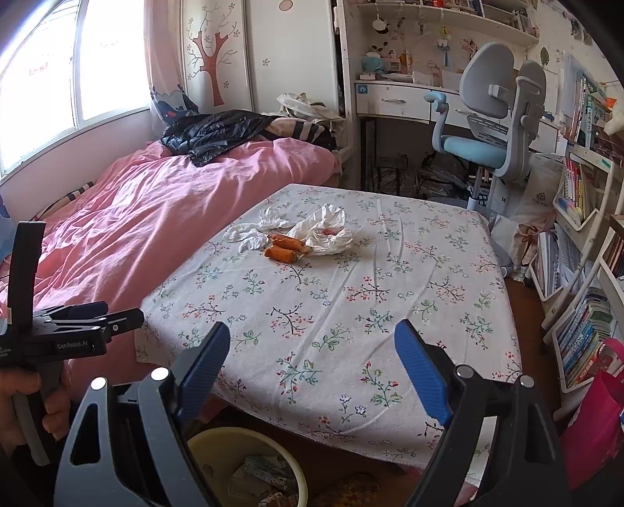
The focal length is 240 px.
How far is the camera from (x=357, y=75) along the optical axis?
100.8 cm

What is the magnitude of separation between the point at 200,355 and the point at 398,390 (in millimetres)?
179

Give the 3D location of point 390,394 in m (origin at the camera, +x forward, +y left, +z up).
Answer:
(0.184, -0.070, -0.118)

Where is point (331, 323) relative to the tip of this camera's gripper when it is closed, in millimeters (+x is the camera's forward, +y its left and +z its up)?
(130, -20, -31)

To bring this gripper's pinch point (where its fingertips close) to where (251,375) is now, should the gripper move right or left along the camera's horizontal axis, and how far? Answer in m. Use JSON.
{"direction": "left", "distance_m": 0.059}

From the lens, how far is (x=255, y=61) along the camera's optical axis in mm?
1067

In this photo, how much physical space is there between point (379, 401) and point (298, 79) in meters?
1.467

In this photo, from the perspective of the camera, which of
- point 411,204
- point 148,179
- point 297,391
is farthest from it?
point 148,179

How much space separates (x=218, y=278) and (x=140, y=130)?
1.544m

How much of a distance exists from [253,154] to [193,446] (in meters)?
0.814

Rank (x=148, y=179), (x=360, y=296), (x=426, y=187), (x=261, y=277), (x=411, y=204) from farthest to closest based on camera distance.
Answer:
(x=426, y=187), (x=148, y=179), (x=411, y=204), (x=261, y=277), (x=360, y=296)

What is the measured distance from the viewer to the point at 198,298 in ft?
0.979

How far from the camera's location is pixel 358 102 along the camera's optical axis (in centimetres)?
107.8

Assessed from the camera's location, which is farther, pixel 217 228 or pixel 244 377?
pixel 217 228

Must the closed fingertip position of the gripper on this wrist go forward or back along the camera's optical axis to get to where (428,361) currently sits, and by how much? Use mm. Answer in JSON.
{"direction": "back", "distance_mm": 50}

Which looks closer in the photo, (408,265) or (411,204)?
(408,265)

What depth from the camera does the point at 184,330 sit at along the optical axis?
251mm

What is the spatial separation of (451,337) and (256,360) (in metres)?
0.210

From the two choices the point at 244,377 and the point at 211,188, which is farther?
the point at 211,188

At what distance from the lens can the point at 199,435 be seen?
27.9 cm

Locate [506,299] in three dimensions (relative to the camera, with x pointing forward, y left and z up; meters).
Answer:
(0.248, -0.267, -0.051)

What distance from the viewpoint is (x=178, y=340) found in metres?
0.243

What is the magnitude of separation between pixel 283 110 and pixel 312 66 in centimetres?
31.7

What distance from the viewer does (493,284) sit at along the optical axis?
0.904 ft

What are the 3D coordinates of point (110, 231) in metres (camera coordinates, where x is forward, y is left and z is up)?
(0.382, 0.438, 0.068)

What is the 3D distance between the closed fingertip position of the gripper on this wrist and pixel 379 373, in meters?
0.119

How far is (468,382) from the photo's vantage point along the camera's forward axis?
6.2 cm
